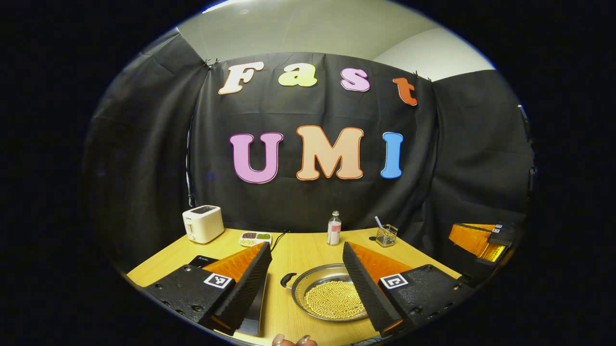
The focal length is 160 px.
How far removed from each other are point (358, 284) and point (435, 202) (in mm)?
912

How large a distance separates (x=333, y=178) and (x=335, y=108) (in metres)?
0.418

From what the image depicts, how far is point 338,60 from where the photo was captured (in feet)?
2.351

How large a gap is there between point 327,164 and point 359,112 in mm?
365

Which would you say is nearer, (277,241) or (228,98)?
(277,241)

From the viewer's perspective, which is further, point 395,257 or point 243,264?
point 395,257

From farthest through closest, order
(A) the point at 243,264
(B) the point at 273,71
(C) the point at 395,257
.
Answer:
1. (B) the point at 273,71
2. (C) the point at 395,257
3. (A) the point at 243,264

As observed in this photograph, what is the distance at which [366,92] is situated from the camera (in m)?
0.720

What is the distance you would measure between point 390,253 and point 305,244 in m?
0.378

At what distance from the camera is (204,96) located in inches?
27.90

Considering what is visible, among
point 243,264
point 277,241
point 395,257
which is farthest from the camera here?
point 277,241

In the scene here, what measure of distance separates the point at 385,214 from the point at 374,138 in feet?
1.564

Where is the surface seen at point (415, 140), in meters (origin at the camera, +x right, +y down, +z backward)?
(0.627, -0.234, -0.715)

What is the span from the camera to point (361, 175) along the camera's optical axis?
0.729 metres

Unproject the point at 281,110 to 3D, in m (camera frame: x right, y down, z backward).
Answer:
(-0.138, -0.388, -0.734)

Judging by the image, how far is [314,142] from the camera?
72.9 centimetres

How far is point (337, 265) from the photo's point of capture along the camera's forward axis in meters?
0.373

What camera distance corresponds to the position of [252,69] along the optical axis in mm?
733

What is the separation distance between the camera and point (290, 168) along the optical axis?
2.470 feet

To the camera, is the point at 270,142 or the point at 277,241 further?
the point at 270,142

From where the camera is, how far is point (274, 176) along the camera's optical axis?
2.506 ft

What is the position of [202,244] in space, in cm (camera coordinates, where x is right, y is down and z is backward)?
(-47.7, 35.9, -50.7)

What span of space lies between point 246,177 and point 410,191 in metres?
0.903
